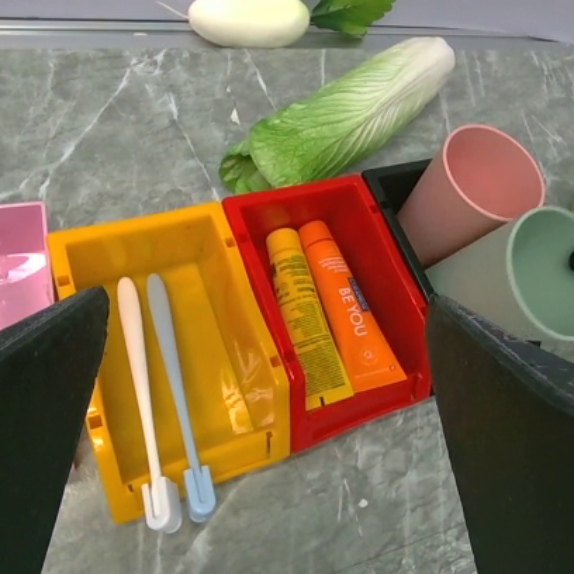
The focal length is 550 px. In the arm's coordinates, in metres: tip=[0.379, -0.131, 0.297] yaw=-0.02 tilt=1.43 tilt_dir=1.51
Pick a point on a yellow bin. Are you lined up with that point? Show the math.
Yellow bin: pixel (234, 373)
Where the gripper would land if lowered vertically: (169, 457)
Error right in the picture ≈ 0.044 m
Error up in the picture ≈ 0.068 m
Picture right, in the arm's axes = (cos(yaw), sin(yaw)) = (cos(-0.02), sin(-0.02)) = (1.000, -0.020)
Picture up, in the arm's axes = (-sin(yaw), cos(yaw)) = (0.020, 1.000)
Move = error right × picture right + error up × picture up = 0.044 × (1.000, -0.020) + 0.068 × (0.020, 1.000) = (0.045, 0.067) m
Goal = tip + move = (0.379, -0.131) + (0.045, 0.067) = (0.424, -0.064) m
Distance to move = √(0.045² + 0.067²) = 0.081 m
Lined up (within 0.02 m)? 0.081 ≥ 0.02, so no
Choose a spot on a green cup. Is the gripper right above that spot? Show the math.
Green cup: pixel (511, 277)
Where the gripper would land if lowered vertically: (169, 457)
Error right in the picture ≈ 0.189 m
Error up in the picture ≈ 0.099 m
Picture right, in the arm's axes = (cos(yaw), sin(yaw)) = (cos(-0.02), sin(-0.02)) = (1.000, -0.020)
Picture up, in the arm's axes = (-sin(yaw), cos(yaw)) = (0.020, 1.000)
Move = error right × picture right + error up × picture up = 0.189 × (1.000, -0.020) + 0.099 × (0.020, 1.000) = (0.191, 0.095) m
Goal = tip + move = (0.379, -0.131) + (0.191, 0.095) = (0.570, -0.036) m
Distance to move = √(0.191² + 0.095²) = 0.213 m
Lined up (within 0.02 m)? 0.213 ≥ 0.02, so no
